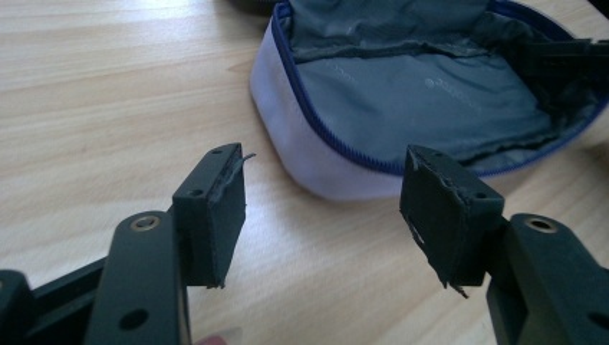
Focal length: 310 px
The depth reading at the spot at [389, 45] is 9 inches.
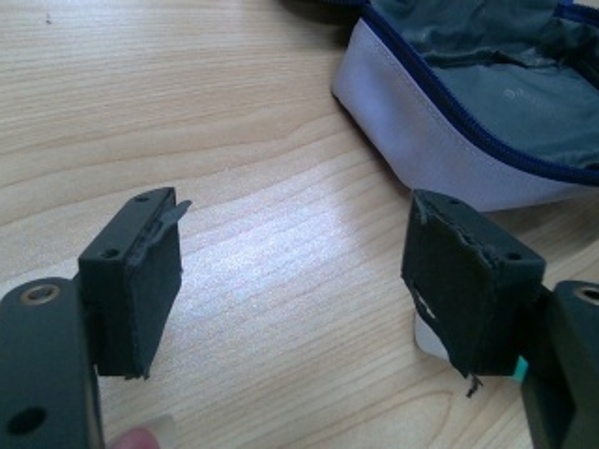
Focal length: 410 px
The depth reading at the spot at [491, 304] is 3 inches.
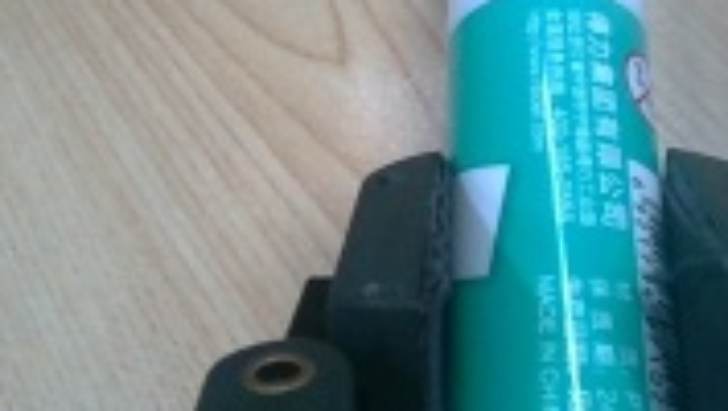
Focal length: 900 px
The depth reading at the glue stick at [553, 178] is 3 inches.
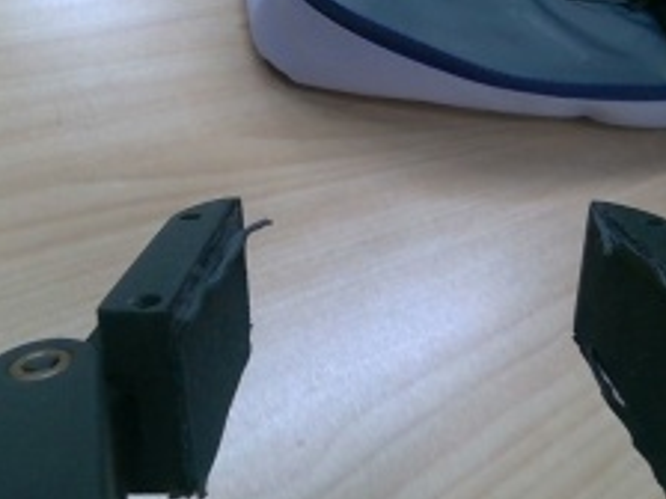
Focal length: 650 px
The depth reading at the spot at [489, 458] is 7 inches.
